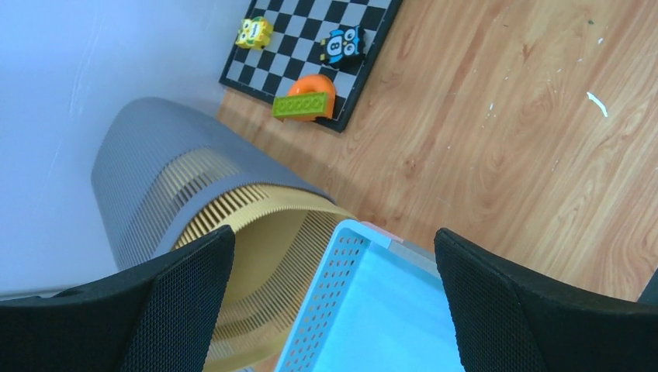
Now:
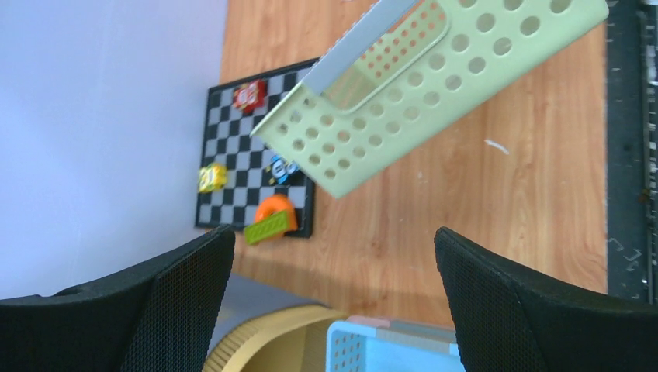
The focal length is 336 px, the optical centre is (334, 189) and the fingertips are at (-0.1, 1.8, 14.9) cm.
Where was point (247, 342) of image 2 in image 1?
[256, 203]
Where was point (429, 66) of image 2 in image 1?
out of view
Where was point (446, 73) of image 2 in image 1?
out of view
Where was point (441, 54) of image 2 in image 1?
out of view
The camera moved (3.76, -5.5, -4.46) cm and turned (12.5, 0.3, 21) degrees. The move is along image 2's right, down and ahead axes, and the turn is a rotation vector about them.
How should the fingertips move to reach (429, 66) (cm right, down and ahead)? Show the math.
In image 1: out of view, so can't triangulate
Estimated depth ≈ 18.5 cm
Right of the camera = (x − centre x) × depth / focal length = (429 − 334) × 18.5 / 336 = 5.2 cm
Down from the camera = (y − centre y) × depth / focal length = (66 − 189) × 18.5 / 336 = -6.8 cm
Offset = (right, down, depth) − fingertips = (5.2, -6.8, 18.5) − (-0.1, 1.8, 14.9) = (5.3, -8.6, 3.6) cm
Between the fingers? no
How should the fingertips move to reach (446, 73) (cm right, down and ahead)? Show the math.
In image 1: out of view, so can't triangulate
Estimated depth ≈ 18.6 cm
Right of the camera = (x − centre x) × depth / focal length = (446 − 334) × 18.6 / 336 = 6.2 cm
Down from the camera = (y − centre y) × depth / focal length = (73 − 189) × 18.6 / 336 = -6.4 cm
Offset = (right, down, depth) − fingertips = (6.2, -6.4, 18.6) − (-0.1, 1.8, 14.9) = (6.3, -8.2, 3.7) cm
Between the fingers? no
